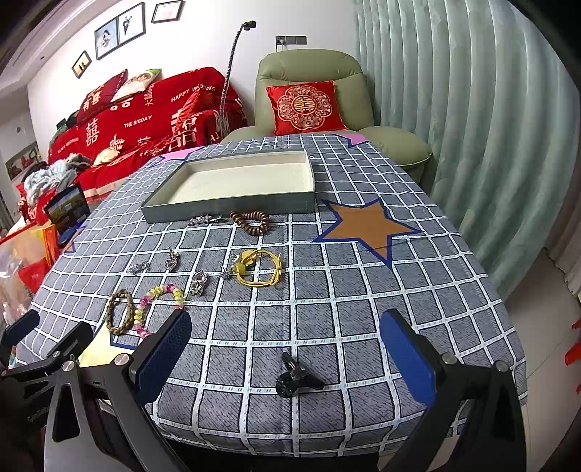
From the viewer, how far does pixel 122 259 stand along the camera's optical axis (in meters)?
0.280

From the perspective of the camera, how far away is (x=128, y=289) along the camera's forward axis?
9.38 inches

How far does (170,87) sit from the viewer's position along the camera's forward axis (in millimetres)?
1286

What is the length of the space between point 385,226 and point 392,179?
0.578ft

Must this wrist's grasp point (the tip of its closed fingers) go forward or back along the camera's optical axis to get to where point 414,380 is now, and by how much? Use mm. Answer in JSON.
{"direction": "back", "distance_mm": 66}

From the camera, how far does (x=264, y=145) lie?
2.011ft

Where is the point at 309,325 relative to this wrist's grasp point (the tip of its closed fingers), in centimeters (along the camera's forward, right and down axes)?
(6.7, 2.2, 3.4)

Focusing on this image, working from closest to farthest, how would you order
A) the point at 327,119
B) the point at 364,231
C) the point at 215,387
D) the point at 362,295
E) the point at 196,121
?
1. the point at 215,387
2. the point at 362,295
3. the point at 364,231
4. the point at 196,121
5. the point at 327,119

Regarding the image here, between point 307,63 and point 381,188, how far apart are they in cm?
132.1

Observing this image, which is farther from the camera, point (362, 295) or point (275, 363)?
point (362, 295)

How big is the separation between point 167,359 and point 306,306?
153mm

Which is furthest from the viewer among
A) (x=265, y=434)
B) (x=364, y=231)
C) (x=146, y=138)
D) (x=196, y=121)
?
(x=146, y=138)

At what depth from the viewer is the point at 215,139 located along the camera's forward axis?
3.389ft

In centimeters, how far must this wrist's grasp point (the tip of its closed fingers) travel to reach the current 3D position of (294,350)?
7.3

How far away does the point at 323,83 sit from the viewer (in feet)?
3.598

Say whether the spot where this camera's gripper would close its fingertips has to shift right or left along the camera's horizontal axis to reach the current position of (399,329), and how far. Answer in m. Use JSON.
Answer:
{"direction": "right", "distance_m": 0.049}

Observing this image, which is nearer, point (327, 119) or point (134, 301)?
point (134, 301)

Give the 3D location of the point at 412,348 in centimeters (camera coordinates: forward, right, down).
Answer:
(7.0, 4.9, 3.8)

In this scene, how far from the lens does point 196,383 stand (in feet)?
0.516

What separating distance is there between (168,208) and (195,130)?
89.3 centimetres

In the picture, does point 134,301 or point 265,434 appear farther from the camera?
point 134,301

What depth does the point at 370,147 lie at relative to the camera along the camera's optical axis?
561 mm

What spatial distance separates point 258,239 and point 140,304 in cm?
17.2

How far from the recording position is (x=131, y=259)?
280 millimetres

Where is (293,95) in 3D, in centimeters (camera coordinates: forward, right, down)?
(107.9, 5.3, -88.9)

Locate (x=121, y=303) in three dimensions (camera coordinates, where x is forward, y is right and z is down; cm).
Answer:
(22.0, -20.4, 6.9)

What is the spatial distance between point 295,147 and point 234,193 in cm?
29.0
